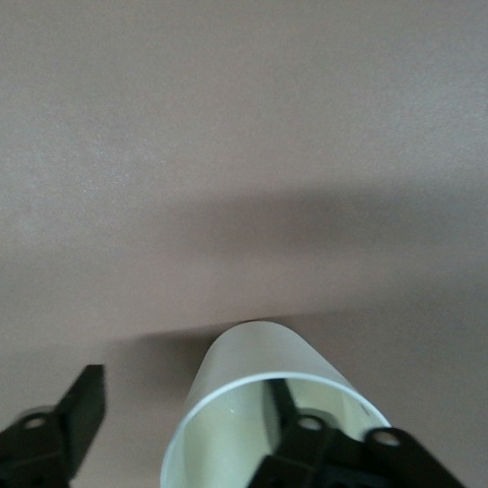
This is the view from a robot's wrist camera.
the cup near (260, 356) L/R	right
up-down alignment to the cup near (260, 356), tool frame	up: 2.6 cm
